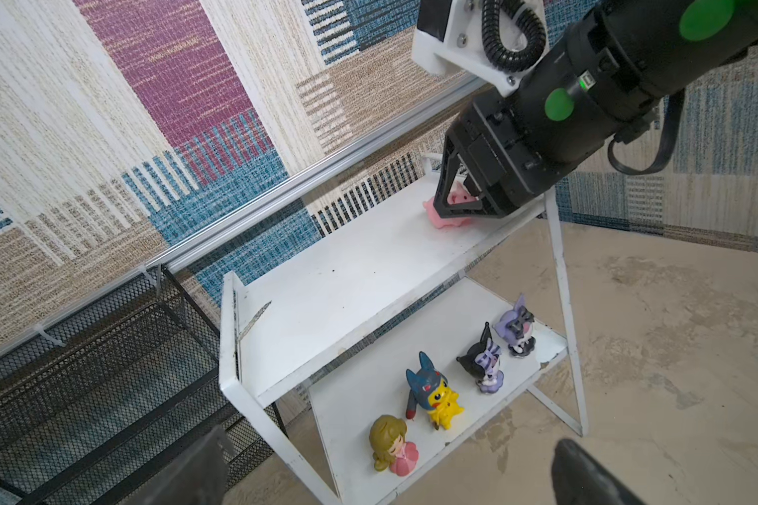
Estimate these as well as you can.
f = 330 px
So if I just push forward from here, do I pass within 3 cm of the pink pig? (Y/N)
Answer: N.
how far the doll at (x=395, y=453) from gripper fingers
Report lengths in centimetres. A rough figure will do.
Answer: Around 26 cm.
Along the approach direction, how far must the gripper still advance to reach the pink pig, in centimetres? A rough figure will do.
Answer: Around 23 cm.
